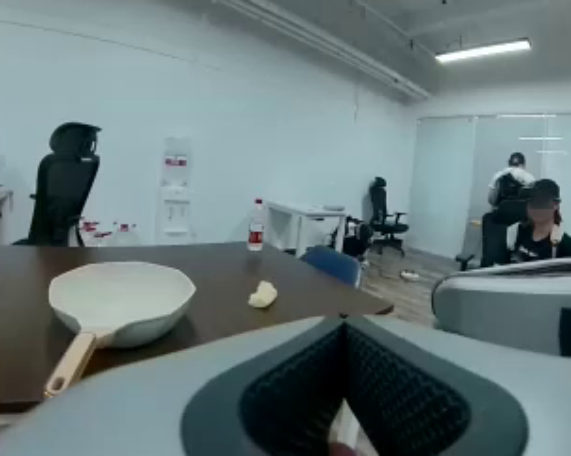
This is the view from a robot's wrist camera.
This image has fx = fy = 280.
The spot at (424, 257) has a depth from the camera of 486 cm.
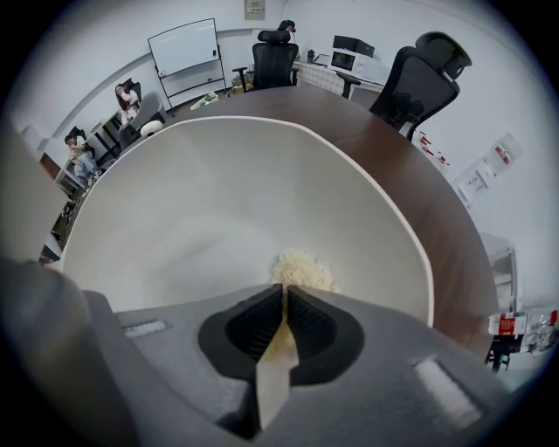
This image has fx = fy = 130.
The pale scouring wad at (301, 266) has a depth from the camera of 12 cm.
